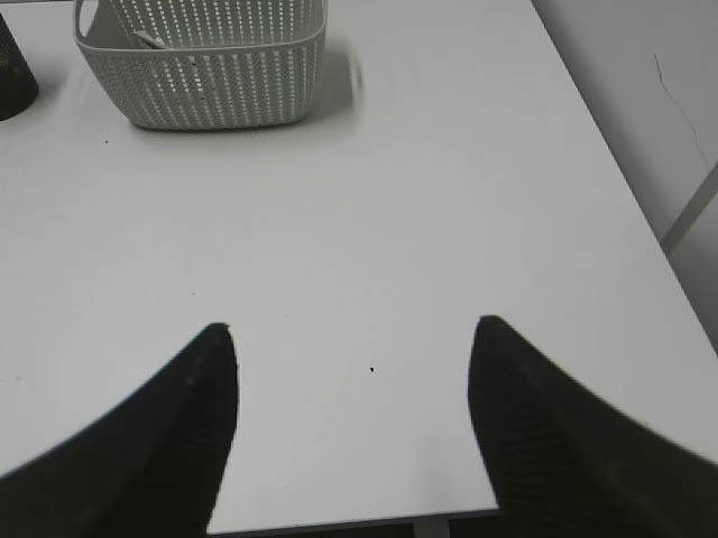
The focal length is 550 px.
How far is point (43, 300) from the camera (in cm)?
39.3
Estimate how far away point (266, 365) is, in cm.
36.1
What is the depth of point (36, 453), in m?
0.328
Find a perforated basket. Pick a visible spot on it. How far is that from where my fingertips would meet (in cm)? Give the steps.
Where the fingertips would meet: pixel (356, 364), depth ≈ 12.1 cm
Perforated basket: pixel (202, 67), depth ≈ 43.8 cm
Ahead = object depth - fingertip depth = 43.8 - 12.1 = 31.7 cm
Right of the fingertips ≈ -12.4 cm
Down from the fingertips ≈ -16.8 cm
Total distance = √(ahead² + right² + down²) = √(31.7² + (-12.4)² + (-16.8)²) = 38.0 cm
